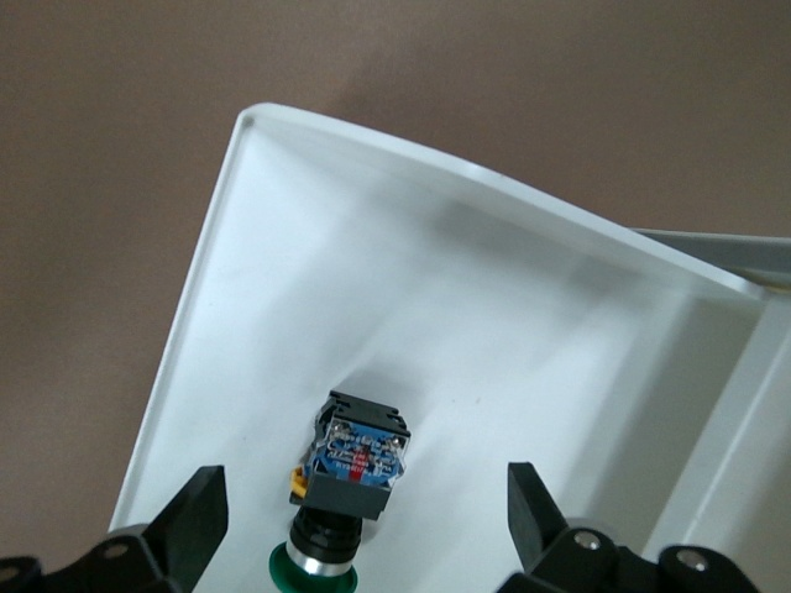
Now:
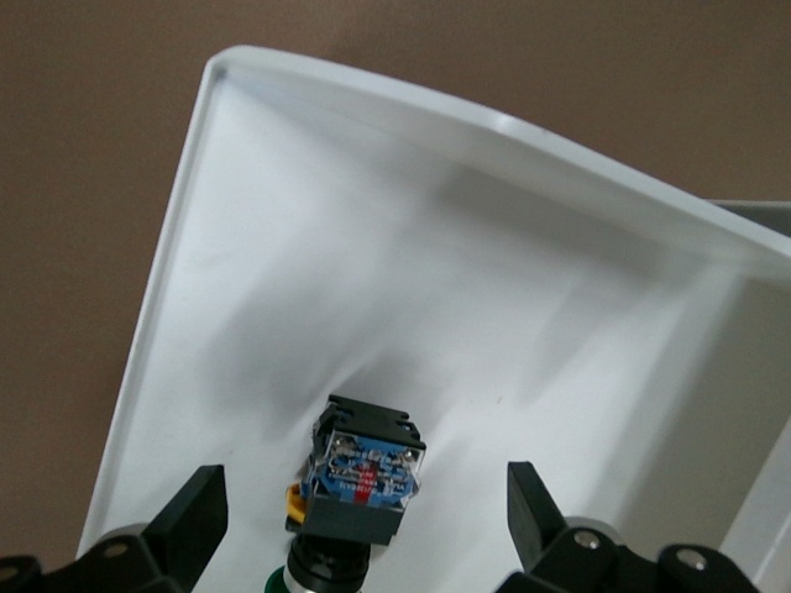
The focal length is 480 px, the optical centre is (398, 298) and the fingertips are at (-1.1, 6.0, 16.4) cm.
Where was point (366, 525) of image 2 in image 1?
[358, 501]
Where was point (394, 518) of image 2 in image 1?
[383, 496]
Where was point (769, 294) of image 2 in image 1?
[711, 309]
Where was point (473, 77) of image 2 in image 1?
[466, 118]
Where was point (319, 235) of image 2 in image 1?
[329, 255]
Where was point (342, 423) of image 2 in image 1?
[340, 412]
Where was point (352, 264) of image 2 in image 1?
[356, 281]
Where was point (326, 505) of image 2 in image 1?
[325, 482]
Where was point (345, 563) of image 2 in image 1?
[340, 535]
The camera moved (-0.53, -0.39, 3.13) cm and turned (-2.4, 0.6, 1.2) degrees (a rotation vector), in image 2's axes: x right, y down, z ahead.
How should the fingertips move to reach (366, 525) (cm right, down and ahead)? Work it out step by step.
Match in image 1: (358, 501)
Lens distortion: small
Without the rotation = (358, 501) rotated by (2.4, -0.6, -1.2) degrees = (358, 479)
Shift in y = 479 - 525 = -46 px
Pixels from centre = 479 - 298 = 181 px
Depth = (focal length * move down - pixels from centre * move ahead) / shift = (480 * (-0.39) - 181 * 3.13) / (-46) = (-187.2 - 566.53) / (-46) = -753.73 / (-46) = 16.4 cm
Right of the camera = (x - centre x) * depth / focal length = (366 - 398) * 16.4 / 480 = -1.1 cm
Down from the camera = (y - centre y) * depth / focal length = (525 - 298) * 16.4 / 480 = 7.8 cm
From the fingertips = (right, down, depth) - fingertips = (-1.1, 7.8, 16.4) - (-1.1, 6.0, 16.4) = (0.0, 1.8, 0.0) cm
Would closing now pinch that exact spot? no
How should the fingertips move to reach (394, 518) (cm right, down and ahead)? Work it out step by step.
Match in image 1: (383, 496)
Lens distortion: small
Without the rotation = (383, 496) rotated by (2.4, -0.6, -1.2) degrees = (382, 473)
Shift in y = 473 - 518 = -45 px
Pixels from centre = 473 - 298 = 175 px
Depth = (focal length * move down - pixels from centre * move ahead) / shift = (480 * (-0.39) - 175 * 3.13) / (-45) = (-187.2 - 547.75) / (-45) = -734.95 / (-45) = 16.3 cm
Right of the camera = (x - centre x) * depth / focal length = (394 - 398) * 16.3 / 480 = -0.1 cm
Down from the camera = (y - centre y) * depth / focal length = (518 - 298) * 16.3 / 480 = 7.5 cm
From the fingertips = (right, down, depth) - fingertips = (-0.1, 7.5, 16.3) - (-1.1, 6.0, 16.4) = (1.0, 1.5, -0.1) cm
Would closing now pinch that exact spot? maybe
